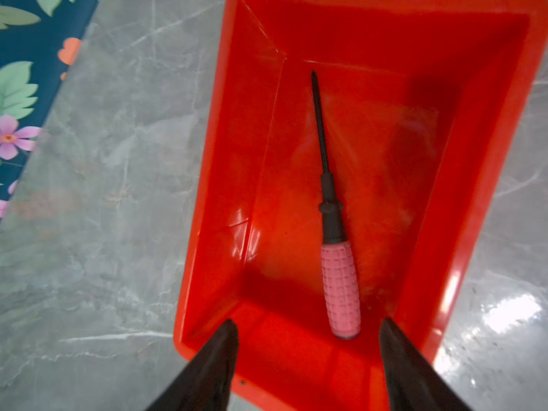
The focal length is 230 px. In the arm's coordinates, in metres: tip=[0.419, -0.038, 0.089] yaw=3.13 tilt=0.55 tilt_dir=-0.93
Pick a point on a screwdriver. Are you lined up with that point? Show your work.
Screwdriver: at (340, 288)
Going straight down, the gripper lands at: (325, 287)
Gap right in the picture ~ 0.010 m
Gap up in the picture ~ 0.001 m
Picture right, in the arm's axes = (cos(yaw), sin(yaw)) = (cos(3.13), sin(3.13)) = (-1.000, 0.012)
Picture up, in the arm's axes = (-sin(yaw), cos(yaw)) = (-0.012, -1.000)
Move = gap right * picture right + gap up * picture up = 0.010 * (-1.000, 0.012) + 0.001 * (-0.012, -1.000) = (-0.010, -0.001) m
New position = tip + move = (0.419, -0.038) + (-0.010, -0.001) = (0.409, -0.039) m
Distance to move = sqrt((-0.010)**2 + (-0.001)**2) = 0.010 m
Lined up (within 0.02 m)? 0.010 < 0.02, so yes
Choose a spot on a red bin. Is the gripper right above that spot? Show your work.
Red bin: at (204, 177)
Going straight down, the gripper lands at: (325, 287)
Gap right in the picture ~ -0.059 m
Gap up in the picture ~ 0.062 m
Picture right, in the arm's axes = (cos(yaw), sin(yaw)) = (cos(3.13), sin(3.13)) = (-1.000, 0.012)
Picture up, in the arm's axes = (-sin(yaw), cos(yaw)) = (-0.012, -1.000)
Move = gap right * picture right + gap up * picture up = -0.059 * (-1.000, 0.012) + 0.062 * (-0.012, -1.000) = (0.058, -0.063) m
New position = tip + move = (0.419, -0.038) + (0.058, -0.063) = (0.477, -0.101) m
Distance to move = sqrt(0.058**2 + (-0.063)**2) = 0.086 m
Lined up (within 0.02 m)? 0.086 >= 0.02, so no
